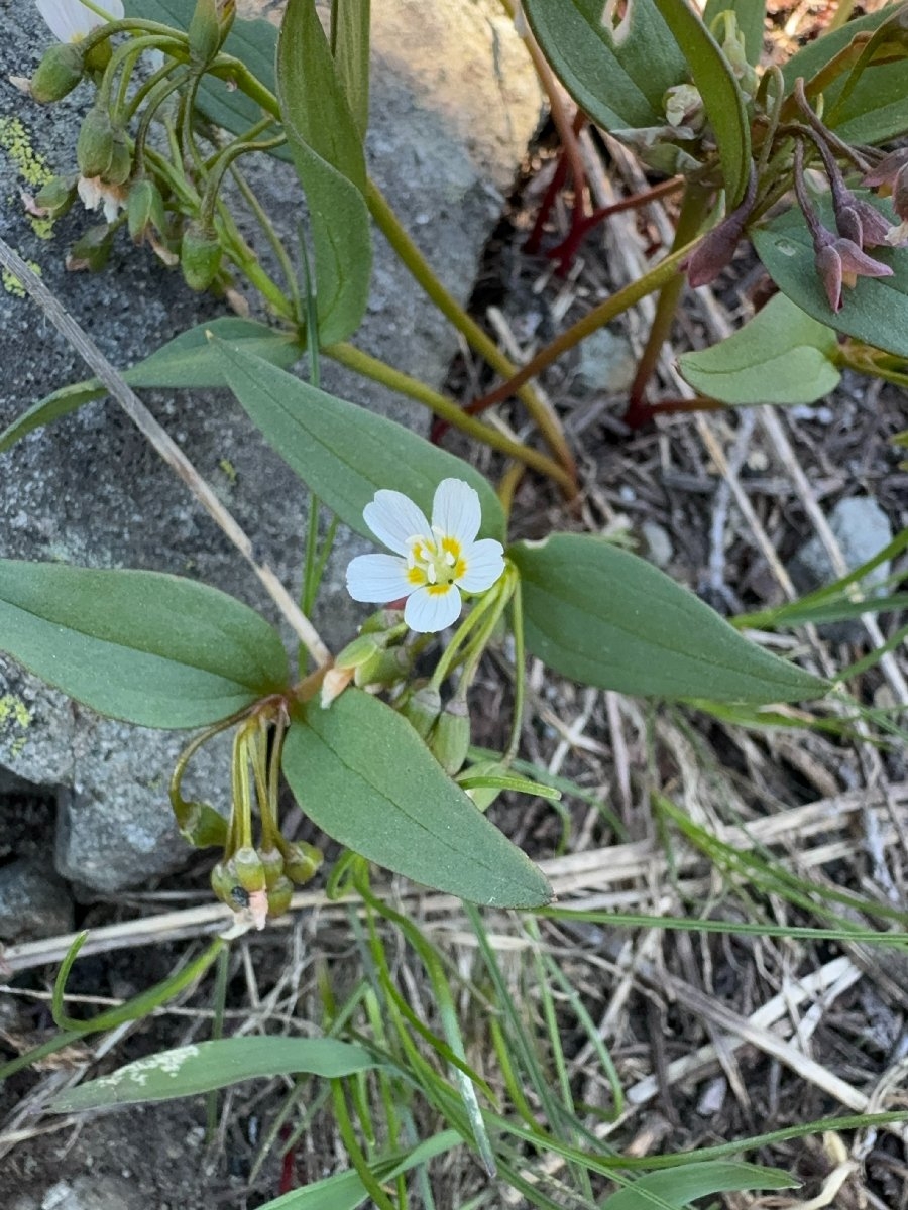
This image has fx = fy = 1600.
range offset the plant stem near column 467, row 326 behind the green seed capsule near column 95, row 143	4.1 cm
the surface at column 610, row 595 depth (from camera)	16.5 cm
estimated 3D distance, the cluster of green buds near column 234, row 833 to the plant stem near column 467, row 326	7.2 cm
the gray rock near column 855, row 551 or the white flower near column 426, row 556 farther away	the gray rock
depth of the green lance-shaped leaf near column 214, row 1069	16.5 cm
